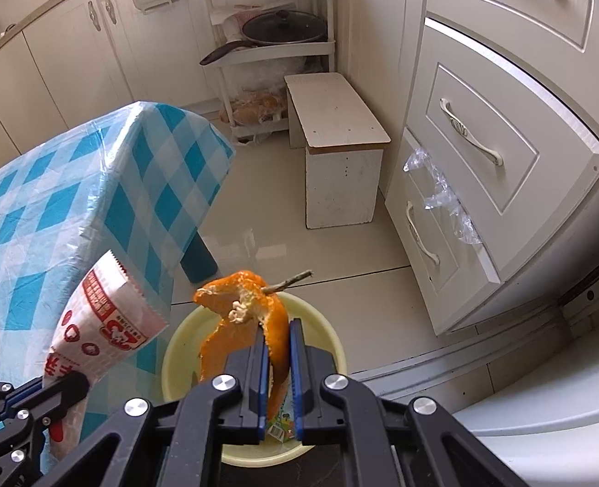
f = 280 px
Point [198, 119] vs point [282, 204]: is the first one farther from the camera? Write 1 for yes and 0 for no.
0
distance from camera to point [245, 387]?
roughly 75 mm
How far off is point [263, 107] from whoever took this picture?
roughly 821 mm
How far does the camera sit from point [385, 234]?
roughly 696 mm
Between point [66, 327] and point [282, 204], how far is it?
roughly 675 mm
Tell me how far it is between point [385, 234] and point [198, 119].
roughly 510 mm
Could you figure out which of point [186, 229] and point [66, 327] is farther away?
point [186, 229]
